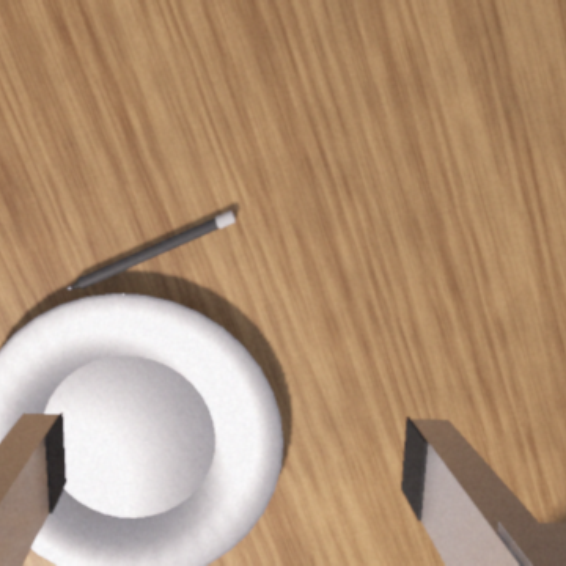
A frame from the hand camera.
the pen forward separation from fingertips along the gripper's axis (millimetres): 247
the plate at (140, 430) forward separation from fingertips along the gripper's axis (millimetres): 251
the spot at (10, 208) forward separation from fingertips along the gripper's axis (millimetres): 255
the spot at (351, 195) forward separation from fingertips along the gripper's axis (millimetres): 256
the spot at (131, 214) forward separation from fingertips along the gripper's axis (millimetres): 255
